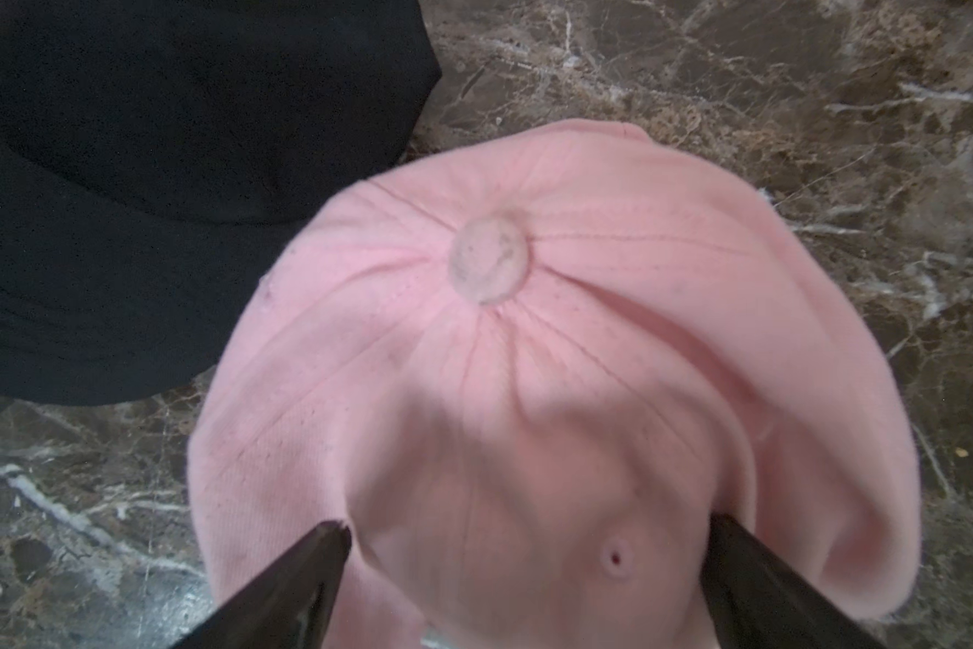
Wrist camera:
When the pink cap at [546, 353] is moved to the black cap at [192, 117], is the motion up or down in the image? up
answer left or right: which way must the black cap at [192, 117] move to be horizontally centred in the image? right
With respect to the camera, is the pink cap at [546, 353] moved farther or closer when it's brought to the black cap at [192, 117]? farther
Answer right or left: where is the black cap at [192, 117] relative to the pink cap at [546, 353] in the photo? left
